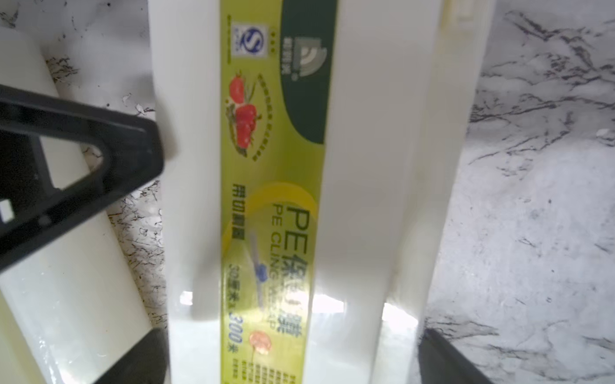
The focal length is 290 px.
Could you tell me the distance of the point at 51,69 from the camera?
19.4cm

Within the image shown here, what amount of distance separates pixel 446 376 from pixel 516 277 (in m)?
0.111

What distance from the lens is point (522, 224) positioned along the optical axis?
0.510 feet

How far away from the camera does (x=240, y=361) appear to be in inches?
4.27

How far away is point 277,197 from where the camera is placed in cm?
8.9

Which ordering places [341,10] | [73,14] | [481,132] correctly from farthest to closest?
[73,14] → [481,132] → [341,10]

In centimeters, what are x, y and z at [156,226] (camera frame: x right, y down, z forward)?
(-11.0, 2.3, 20.9)

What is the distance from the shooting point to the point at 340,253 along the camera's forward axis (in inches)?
3.64

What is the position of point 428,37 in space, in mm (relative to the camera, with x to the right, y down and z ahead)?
(30, -36, 74)

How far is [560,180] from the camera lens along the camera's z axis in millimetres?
146

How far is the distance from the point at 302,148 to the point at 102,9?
182 millimetres

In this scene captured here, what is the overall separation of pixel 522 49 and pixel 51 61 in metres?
0.281

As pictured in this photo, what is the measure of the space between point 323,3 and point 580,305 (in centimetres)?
19.1

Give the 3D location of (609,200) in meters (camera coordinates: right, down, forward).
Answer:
(0.142, 0.003, 0.144)

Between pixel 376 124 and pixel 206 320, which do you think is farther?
pixel 206 320

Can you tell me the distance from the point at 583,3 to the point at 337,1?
0.412 feet

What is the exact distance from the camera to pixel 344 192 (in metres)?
0.087

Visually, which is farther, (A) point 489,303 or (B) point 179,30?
(A) point 489,303

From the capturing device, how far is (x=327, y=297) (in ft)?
0.319

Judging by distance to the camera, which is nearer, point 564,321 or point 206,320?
point 206,320

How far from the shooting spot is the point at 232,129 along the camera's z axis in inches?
3.35

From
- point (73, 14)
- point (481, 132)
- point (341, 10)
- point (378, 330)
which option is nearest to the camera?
point (341, 10)

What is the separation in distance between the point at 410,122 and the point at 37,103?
0.097 m
